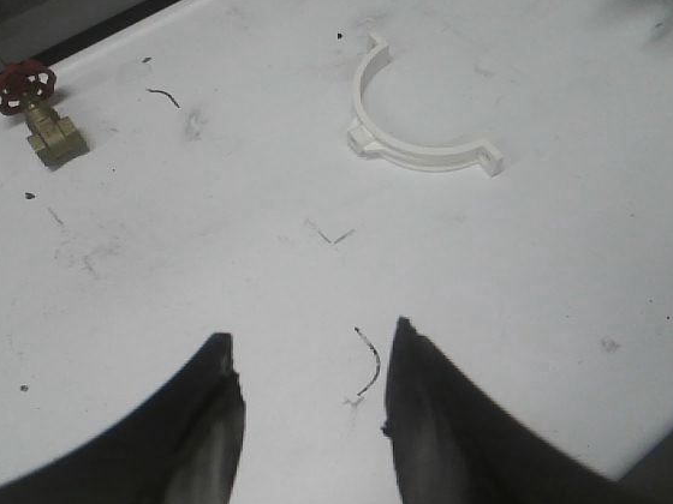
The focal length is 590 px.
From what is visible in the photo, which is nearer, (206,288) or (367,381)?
(367,381)

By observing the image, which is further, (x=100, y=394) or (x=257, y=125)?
(x=257, y=125)

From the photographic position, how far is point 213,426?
96mm

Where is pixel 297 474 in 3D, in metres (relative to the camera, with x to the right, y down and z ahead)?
(-0.022, 0.123, 0.329)

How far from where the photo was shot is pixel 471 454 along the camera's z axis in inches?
3.11

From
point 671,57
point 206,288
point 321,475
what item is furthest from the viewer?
point 671,57

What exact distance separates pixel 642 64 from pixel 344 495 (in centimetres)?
38.3

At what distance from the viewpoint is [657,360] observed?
1.152 feet

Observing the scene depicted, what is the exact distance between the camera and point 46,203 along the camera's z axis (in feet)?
1.374

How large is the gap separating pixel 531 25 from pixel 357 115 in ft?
0.579

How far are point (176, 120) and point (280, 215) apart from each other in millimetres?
122

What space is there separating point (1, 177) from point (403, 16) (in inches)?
13.40

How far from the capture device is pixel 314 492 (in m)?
0.324

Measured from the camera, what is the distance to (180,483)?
0.254 feet

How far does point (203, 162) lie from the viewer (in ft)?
1.413

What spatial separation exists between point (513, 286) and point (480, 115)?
0.454 feet

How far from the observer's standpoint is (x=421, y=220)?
1.316 feet

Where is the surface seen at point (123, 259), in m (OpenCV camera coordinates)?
(-0.144, 0.005, 0.396)

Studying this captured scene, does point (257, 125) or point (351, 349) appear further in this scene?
point (257, 125)

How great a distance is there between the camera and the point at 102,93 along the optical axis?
46.6 cm

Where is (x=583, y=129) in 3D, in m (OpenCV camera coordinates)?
(0.178, -0.089, 0.431)

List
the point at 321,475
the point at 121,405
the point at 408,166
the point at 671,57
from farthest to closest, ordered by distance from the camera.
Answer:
the point at 671,57, the point at 408,166, the point at 121,405, the point at 321,475

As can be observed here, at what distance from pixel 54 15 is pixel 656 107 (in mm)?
466
